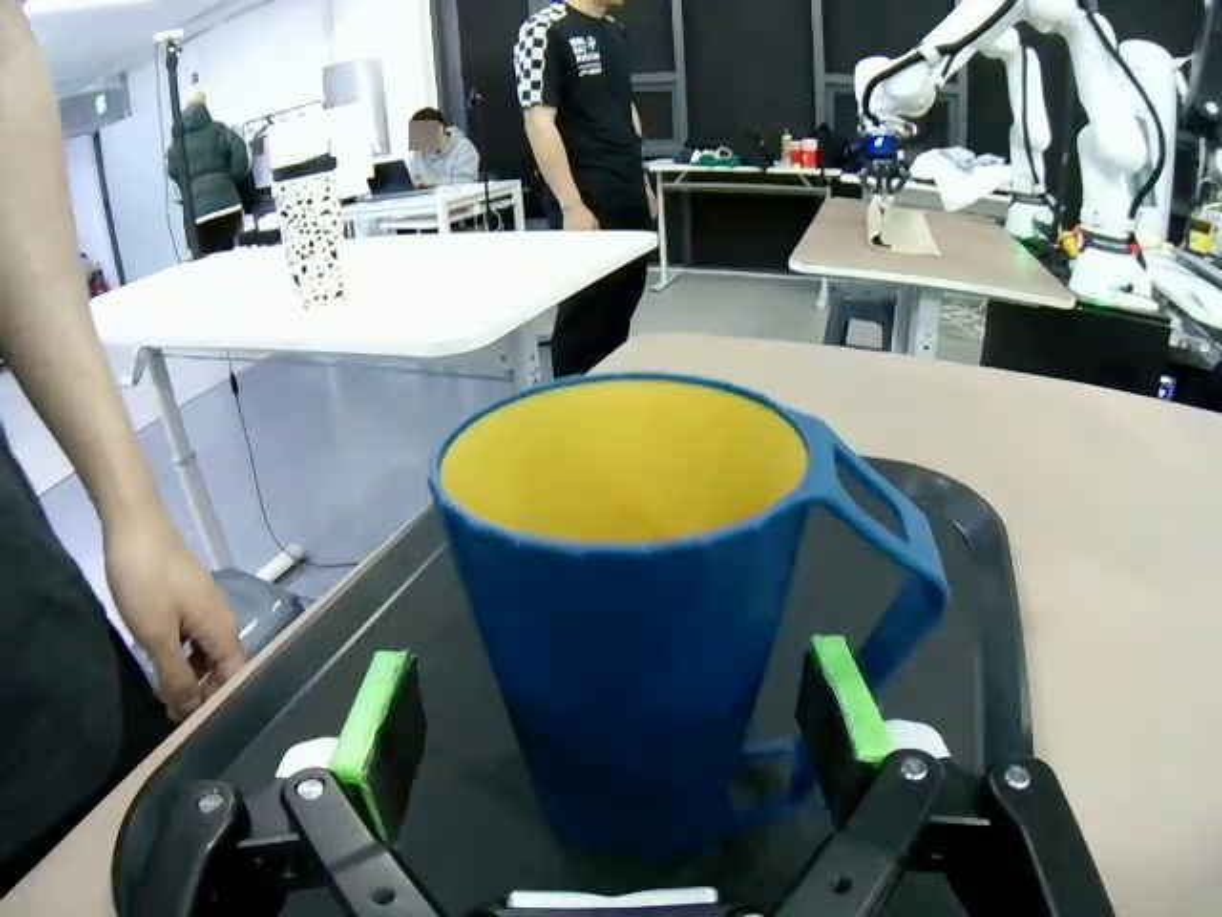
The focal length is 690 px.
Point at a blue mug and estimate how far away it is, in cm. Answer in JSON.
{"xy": [625, 511], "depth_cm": 17.4}
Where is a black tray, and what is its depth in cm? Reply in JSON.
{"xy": [478, 841], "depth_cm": 18.1}
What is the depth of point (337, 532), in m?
1.85
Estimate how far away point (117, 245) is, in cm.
545.4
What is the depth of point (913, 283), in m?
1.21
